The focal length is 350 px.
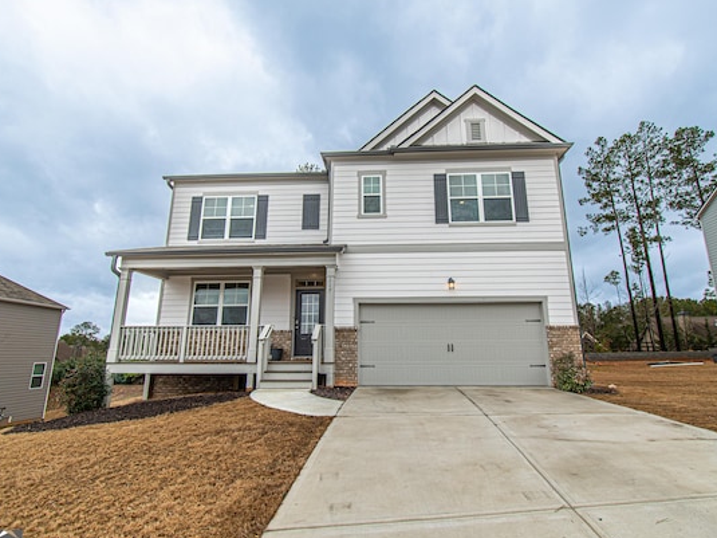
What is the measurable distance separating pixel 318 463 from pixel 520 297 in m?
6.87

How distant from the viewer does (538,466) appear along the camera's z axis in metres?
3.31

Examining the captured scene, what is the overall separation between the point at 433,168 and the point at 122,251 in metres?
8.35

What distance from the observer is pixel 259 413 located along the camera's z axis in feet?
18.8

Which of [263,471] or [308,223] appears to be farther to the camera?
[308,223]

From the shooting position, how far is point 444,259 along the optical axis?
29.5 feet

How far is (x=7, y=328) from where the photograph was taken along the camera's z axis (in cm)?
1373

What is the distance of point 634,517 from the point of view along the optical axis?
2365 mm

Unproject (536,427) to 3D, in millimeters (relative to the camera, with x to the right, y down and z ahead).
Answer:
(2438, 2160, 4662)

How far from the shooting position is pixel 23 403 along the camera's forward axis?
47.3 ft

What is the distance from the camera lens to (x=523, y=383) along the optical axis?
8.29 meters

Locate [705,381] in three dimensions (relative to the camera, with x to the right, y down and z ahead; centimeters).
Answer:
(864, 280, 840)

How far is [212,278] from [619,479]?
32.7ft

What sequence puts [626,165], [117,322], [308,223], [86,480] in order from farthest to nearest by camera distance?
[626,165]
[308,223]
[117,322]
[86,480]

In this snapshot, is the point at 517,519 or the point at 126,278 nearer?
the point at 517,519

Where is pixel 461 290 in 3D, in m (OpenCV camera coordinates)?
(2.63, 0.54, 8.74)

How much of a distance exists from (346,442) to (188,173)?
10.2 m

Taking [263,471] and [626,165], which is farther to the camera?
[626,165]

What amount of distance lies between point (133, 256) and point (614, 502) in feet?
32.9

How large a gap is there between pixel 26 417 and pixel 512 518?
64.2 feet

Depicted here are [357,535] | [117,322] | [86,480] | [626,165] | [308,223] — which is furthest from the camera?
[626,165]

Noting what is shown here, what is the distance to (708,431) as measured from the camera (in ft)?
14.2

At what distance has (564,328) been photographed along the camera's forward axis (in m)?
8.39
